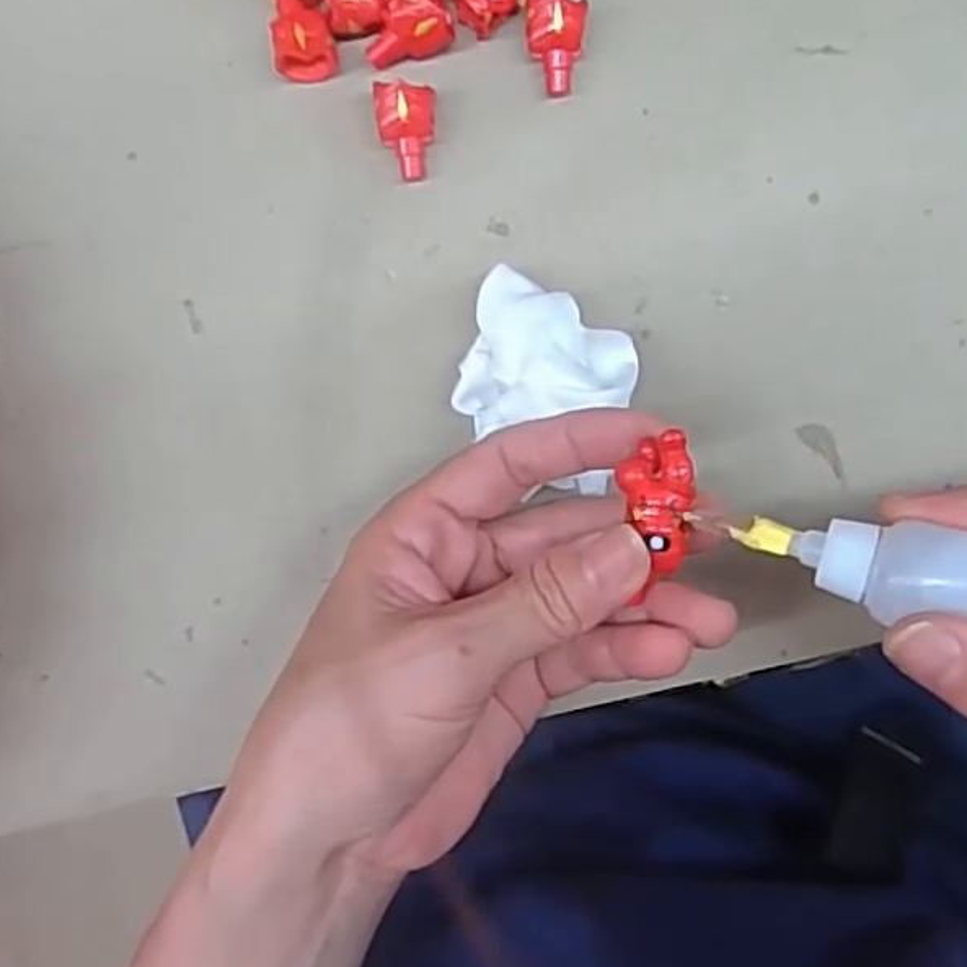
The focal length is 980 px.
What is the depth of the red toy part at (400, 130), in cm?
27.3
